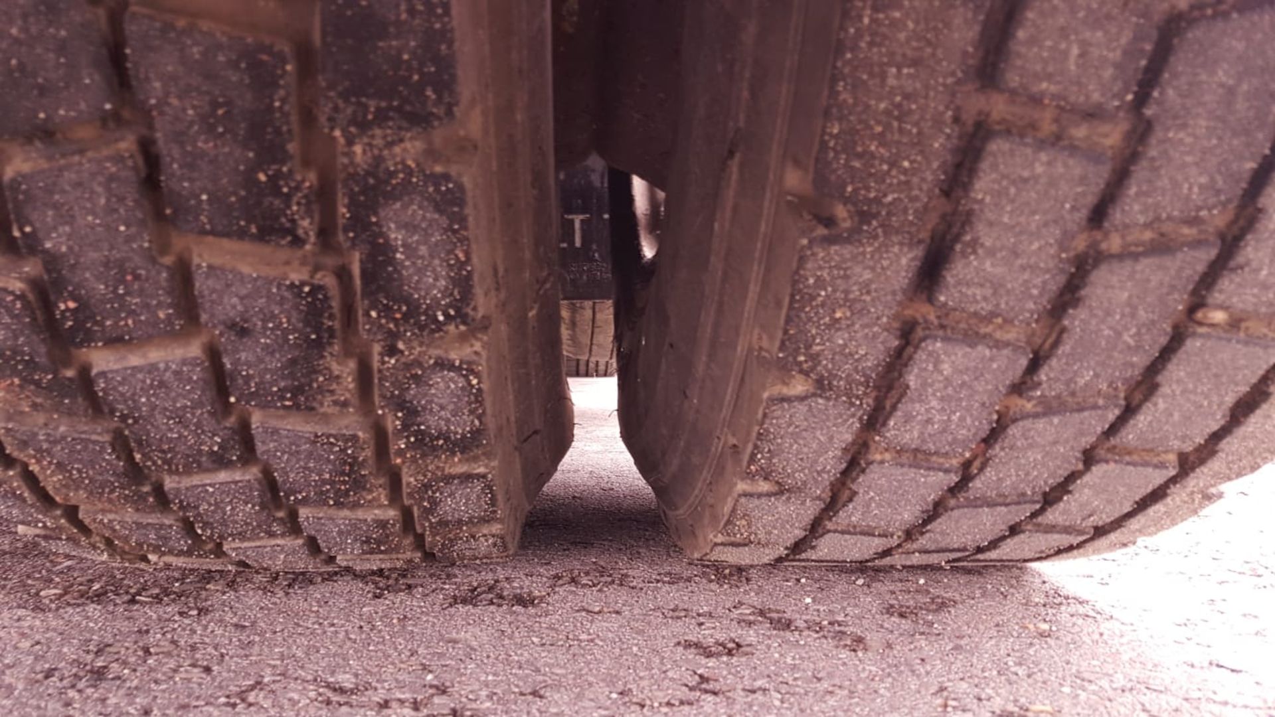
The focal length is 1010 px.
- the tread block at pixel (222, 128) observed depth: 21.2 cm
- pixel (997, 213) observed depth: 22.5 cm
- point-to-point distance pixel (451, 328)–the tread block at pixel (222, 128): 6.9 cm
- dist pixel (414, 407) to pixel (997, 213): 15.1 cm
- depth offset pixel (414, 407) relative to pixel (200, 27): 6.3 cm
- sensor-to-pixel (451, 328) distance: 25.0 cm
